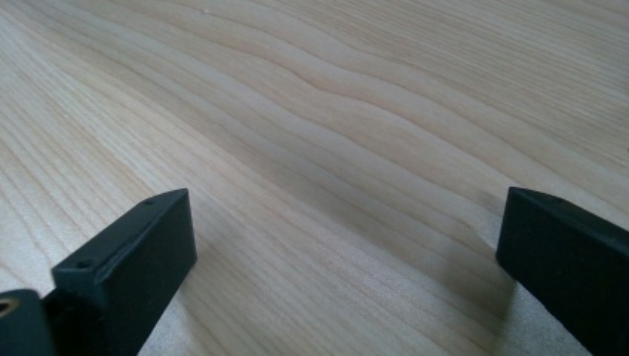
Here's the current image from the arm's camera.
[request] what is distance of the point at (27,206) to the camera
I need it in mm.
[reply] 95
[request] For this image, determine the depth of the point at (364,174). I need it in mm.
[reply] 98
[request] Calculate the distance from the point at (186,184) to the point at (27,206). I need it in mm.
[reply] 47
